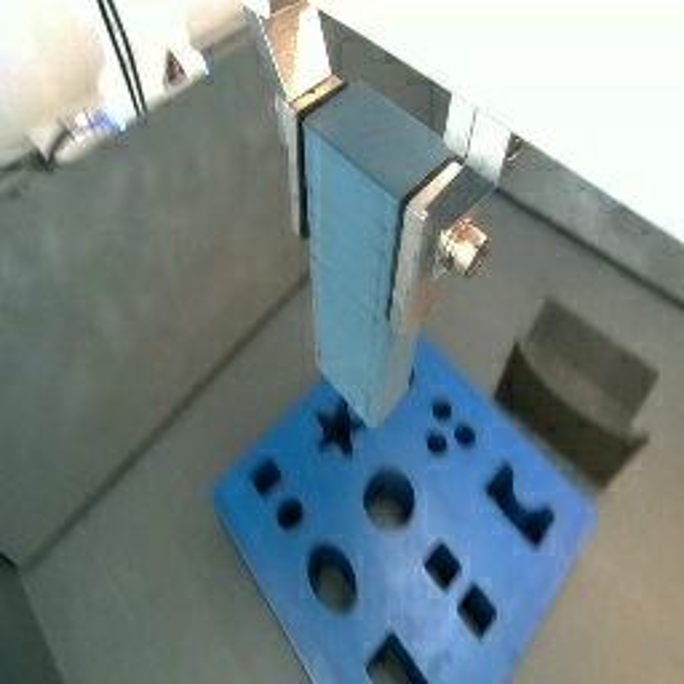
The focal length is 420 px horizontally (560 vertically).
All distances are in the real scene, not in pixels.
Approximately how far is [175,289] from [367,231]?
0.358 metres

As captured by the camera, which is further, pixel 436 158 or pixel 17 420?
pixel 17 420

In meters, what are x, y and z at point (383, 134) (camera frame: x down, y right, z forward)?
(-0.047, 0.015, 0.126)

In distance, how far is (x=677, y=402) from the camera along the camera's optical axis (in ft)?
1.430

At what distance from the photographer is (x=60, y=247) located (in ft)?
1.243

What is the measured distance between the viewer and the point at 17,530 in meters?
0.363

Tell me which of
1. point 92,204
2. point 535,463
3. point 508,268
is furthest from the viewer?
point 508,268

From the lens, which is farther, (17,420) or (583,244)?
(583,244)

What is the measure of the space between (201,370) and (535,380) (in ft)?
1.114

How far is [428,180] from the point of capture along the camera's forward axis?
116mm

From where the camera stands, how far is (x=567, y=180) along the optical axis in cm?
54.6

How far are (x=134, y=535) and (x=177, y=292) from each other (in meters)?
0.184

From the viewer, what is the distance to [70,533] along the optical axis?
0.388 metres

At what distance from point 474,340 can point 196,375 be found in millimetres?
312

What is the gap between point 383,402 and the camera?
0.179 meters

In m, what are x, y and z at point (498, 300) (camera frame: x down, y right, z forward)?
(-0.040, 0.199, 0.507)

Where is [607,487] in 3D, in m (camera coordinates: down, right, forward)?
(0.102, 0.261, 0.395)

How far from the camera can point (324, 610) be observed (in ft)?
1.008

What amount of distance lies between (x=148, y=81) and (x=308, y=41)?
51.8 cm

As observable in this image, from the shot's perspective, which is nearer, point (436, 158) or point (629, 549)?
point (436, 158)

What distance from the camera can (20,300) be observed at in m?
0.363

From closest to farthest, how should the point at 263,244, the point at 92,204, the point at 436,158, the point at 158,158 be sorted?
the point at 436,158 → the point at 92,204 → the point at 158,158 → the point at 263,244

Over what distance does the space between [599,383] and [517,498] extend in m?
0.179
